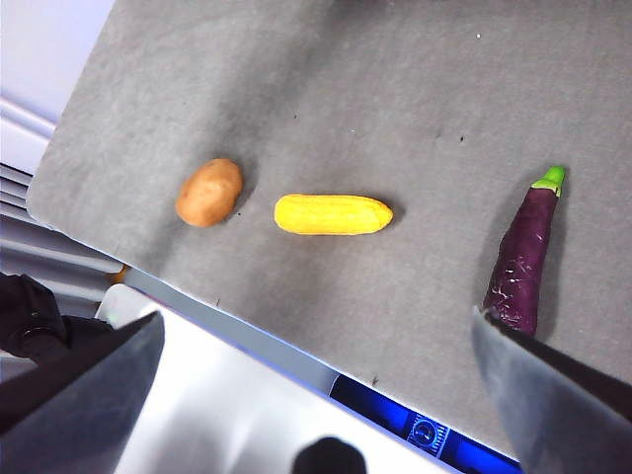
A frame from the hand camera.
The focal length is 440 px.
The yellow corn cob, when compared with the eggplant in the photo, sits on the left.
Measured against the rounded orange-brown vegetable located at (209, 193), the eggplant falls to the right in the image.
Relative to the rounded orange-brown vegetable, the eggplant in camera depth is closer.
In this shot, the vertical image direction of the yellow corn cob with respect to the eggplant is up.
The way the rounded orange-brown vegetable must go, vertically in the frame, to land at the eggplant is down.
